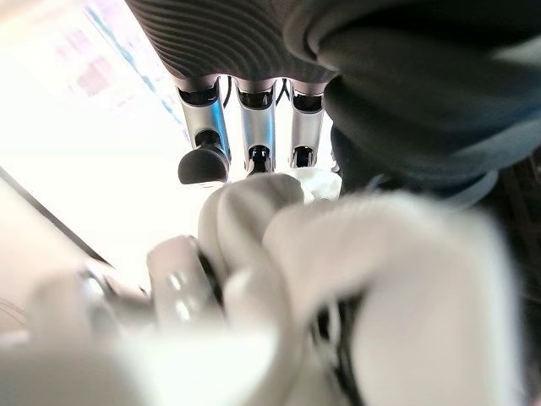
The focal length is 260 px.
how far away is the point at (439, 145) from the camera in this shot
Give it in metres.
0.060 m
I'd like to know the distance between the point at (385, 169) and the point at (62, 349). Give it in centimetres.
7.7 cm
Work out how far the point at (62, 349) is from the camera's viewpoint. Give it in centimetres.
4.3 cm
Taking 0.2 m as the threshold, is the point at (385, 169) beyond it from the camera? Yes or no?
No
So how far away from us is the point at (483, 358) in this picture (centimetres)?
7.3 cm
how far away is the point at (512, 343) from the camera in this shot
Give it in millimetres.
61 mm
